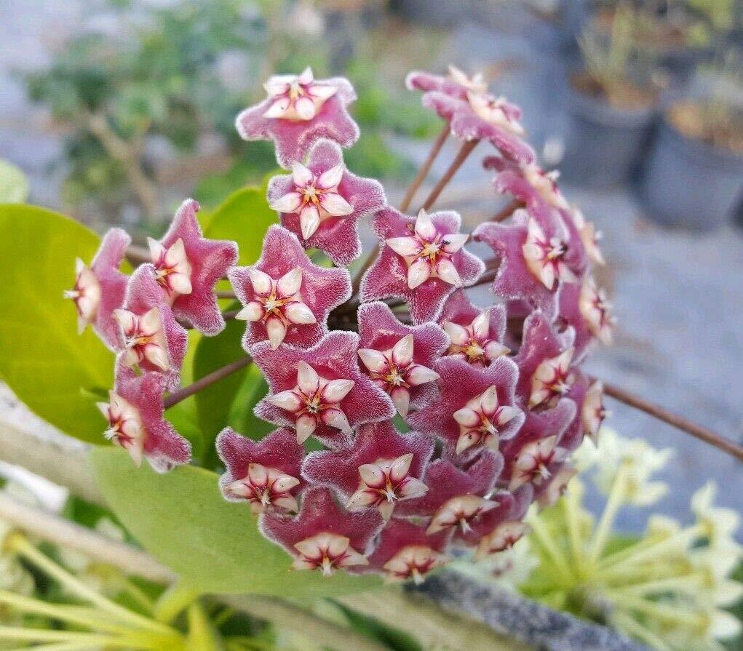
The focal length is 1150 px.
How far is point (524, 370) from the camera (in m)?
0.152
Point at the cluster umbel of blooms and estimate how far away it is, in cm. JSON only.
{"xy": [391, 361], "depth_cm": 14.2}
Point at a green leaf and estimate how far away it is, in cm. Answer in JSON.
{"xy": [204, 532], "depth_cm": 15.8}
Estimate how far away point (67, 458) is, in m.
0.197
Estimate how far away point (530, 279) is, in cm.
15.5
